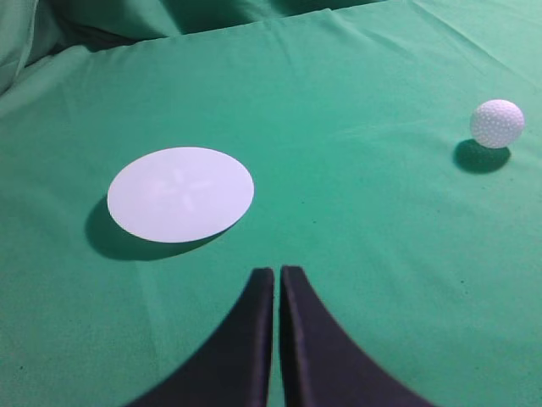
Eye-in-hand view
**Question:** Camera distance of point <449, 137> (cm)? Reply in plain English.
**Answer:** Its depth is about 37.4 cm.

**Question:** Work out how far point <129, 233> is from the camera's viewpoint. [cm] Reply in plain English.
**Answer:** Approximately 32.3 cm.

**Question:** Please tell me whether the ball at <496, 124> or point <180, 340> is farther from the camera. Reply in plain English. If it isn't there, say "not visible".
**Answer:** The ball at <496, 124> is farther.

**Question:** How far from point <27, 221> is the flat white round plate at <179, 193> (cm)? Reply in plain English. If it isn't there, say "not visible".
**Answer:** Somewhere around 12.8 cm.

